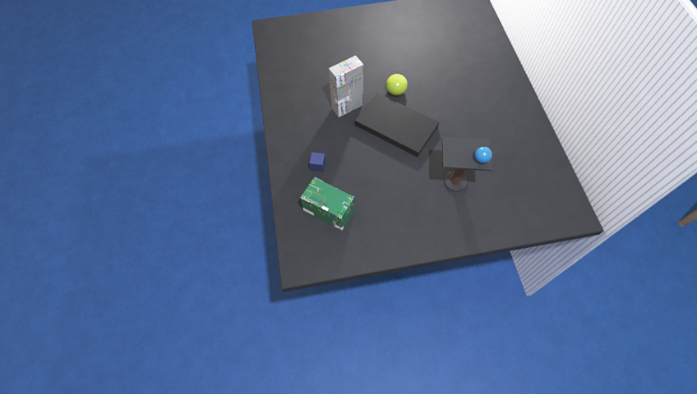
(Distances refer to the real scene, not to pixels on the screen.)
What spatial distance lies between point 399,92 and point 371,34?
0.29 metres

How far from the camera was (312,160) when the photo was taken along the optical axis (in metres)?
1.21

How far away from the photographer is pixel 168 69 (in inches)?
89.06

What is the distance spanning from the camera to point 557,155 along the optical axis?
124.2 centimetres

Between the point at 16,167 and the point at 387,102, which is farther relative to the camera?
the point at 16,167

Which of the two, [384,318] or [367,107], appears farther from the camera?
[384,318]

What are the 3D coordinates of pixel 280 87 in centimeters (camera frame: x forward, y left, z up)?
(137.9, 21.5, 34.8)

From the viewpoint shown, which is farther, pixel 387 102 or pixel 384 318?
pixel 384 318

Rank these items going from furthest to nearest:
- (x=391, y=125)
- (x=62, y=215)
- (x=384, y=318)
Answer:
1. (x=62, y=215)
2. (x=384, y=318)
3. (x=391, y=125)

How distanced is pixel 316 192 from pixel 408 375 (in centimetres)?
84.2

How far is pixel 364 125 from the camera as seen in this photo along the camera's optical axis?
1.27 metres

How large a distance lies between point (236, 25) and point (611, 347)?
2328 millimetres

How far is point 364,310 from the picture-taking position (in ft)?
5.46

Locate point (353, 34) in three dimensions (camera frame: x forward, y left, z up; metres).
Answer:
(1.484, -0.018, 0.557)

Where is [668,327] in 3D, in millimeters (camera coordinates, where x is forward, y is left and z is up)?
(1615, -1191, -485)

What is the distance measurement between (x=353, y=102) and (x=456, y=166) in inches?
15.87

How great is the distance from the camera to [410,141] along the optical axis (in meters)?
1.24

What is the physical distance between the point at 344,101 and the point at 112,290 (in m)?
1.22

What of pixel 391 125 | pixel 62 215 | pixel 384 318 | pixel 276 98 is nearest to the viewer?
pixel 391 125

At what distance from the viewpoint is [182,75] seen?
2.24 m

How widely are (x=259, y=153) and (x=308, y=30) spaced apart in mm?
690

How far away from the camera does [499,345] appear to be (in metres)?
1.60

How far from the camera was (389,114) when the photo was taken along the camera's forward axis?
1290 mm
